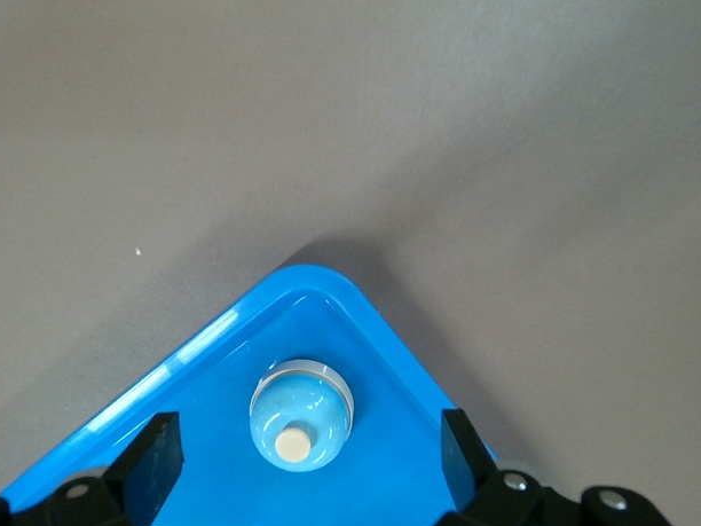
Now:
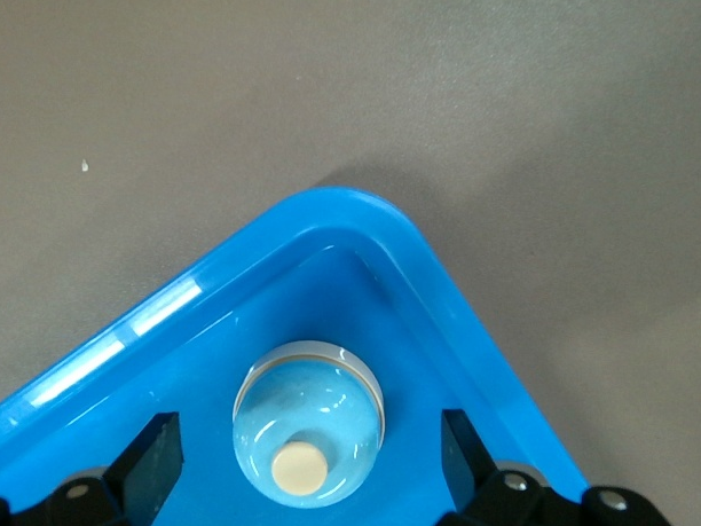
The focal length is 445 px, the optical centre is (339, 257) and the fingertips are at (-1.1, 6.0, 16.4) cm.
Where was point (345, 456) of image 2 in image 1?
[323, 436]
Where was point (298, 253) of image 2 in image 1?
[285, 303]
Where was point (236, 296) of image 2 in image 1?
[246, 332]
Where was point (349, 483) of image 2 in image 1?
[329, 453]
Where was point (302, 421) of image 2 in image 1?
[293, 415]
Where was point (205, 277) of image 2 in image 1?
[225, 323]
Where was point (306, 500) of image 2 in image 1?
[299, 465]
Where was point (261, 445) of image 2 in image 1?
[268, 432]
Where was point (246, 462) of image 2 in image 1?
[259, 443]
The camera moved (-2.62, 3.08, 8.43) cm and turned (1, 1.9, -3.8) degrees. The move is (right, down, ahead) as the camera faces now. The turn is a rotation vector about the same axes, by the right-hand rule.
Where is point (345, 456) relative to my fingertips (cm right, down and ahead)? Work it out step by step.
Same point in image 1: (323, 436)
Lens distortion: small
Without the rotation = (323, 436) rotated by (-1, -1.9, 3.8) degrees = (296, 444)
Shift in x = 296 - 345 = -49 px
Pixels from centre = 296 - 339 = -43 px
Depth = (focal length * move right - pixels from centre * move ahead) / shift = (445 * (-2.62) - (-43) * 8.43) / (-49) = (-1165.9 - (-362.49)) / (-49) = -803.41 / (-49) = 16.4 cm
Right of the camera = (x - centre x) * depth / focal length = (345 - 339) * 16.4 / 445 = 0.2 cm
Down from the camera = (y - centre y) * depth / focal length = (456 - 257) * 16.4 / 445 = 7.3 cm
From the fingertips = (right, down, depth) - fingertips = (0.2, 7.3, 16.4) - (-1.1, 6.0, 16.4) = (1.3, 1.3, 0.0) cm
Between the fingers? maybe
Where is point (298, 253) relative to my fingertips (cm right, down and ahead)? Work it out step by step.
Same point in image 1: (285, 303)
Lens distortion: small
Without the rotation = (285, 303) rotated by (-1, -1.9, 3.8) degrees = (267, 307)
Shift in y = 307 - 253 = 54 px
Pixels from centre = 307 - 257 = 50 px
Depth = (focal length * move down - pixels from centre * move ahead) / shift = (445 * 3.08 - 50 * 8.43) / 54 = (1370.6 - 421.5) / 54 = 949.1 / 54 = 17.6 cm
Right of the camera = (x - centre x) * depth / focal length = (298 - 339) * 17.6 / 445 = -1.6 cm
Down from the camera = (y - centre y) * depth / focal length = (253 - 257) * 17.6 / 445 = -0.2 cm
From the fingertips = (right, down, depth) - fingertips = (-1.6, -0.2, 17.6) - (-1.1, 6.0, 16.4) = (-0.5, -6.2, 1.2) cm
Between the fingers? no
